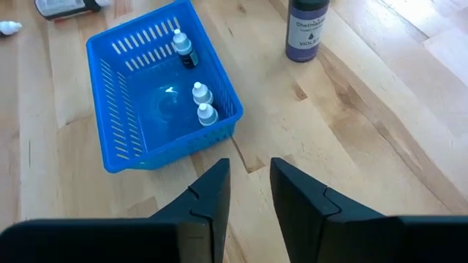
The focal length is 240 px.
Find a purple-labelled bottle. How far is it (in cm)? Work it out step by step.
Pixel: (301, 35)
Edges: (287, 28), (321, 31)
Size in pixels = √((321 − 287)² + (31 − 28)²) = 34 px
True size ≈ 3.2 cm
Depth = focal length × true size ÷ size in pixels = 240 × 3.2 ÷ 34 = 22.6 cm
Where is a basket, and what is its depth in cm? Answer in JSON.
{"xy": [151, 131], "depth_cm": 24.9}
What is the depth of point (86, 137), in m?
0.260
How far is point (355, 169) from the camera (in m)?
0.204
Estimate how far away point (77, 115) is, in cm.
27.4
